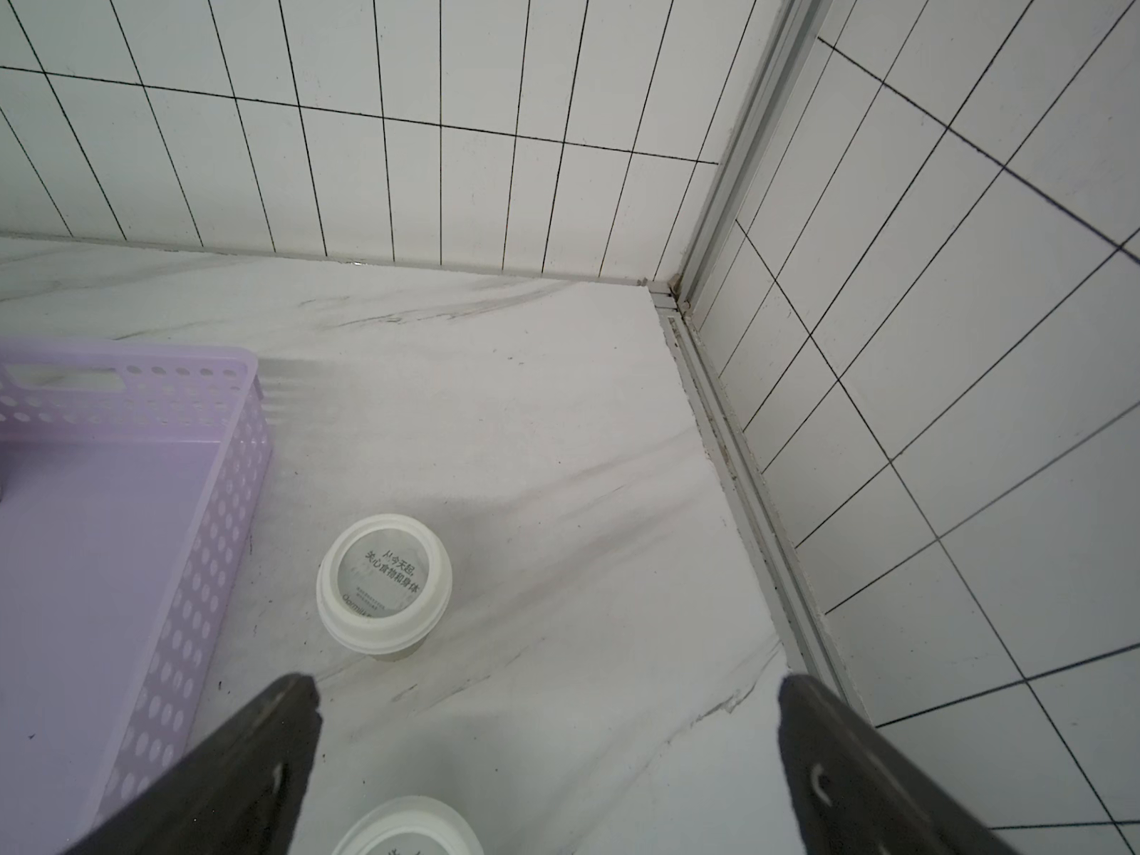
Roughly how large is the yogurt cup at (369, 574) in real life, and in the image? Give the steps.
Actual span ≈ 7.0 cm
Edges: (331, 547), (436, 622)
Apparent span = √((436 − 331)² + (622 − 547)²) = 129 px
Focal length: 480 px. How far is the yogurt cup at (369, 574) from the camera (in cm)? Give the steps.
Distance = focal length × actual span ÷ apparent span = 480 × 7.0 ÷ 129 = 26.0 cm
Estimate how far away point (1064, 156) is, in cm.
26.0
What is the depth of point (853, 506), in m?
0.40
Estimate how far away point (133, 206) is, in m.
0.52
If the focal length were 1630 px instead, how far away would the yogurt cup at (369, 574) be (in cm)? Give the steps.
Distance = focal length × actual span ÷ apparent span = 1630 × 7.0 ÷ 129 = 88.4 cm
